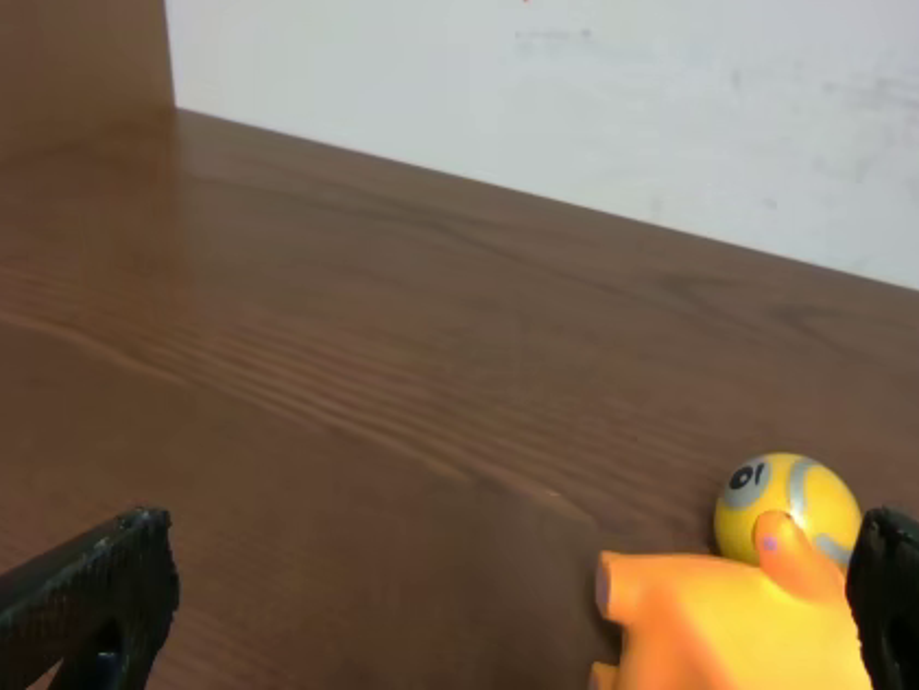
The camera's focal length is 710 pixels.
Input: For alignment with the yellow ball, what lateral step should the arm take (mm)?
Output: The sideways correction needed to align the end effector with the yellow ball is 112 millimetres to the right.
Input: Give the along-axis distance from the fingertip plane to the yellow ball. Report lengths in mm.
Output: Along the tool axis, the yellow ball sits beyond the tool tip by 150 millimetres.
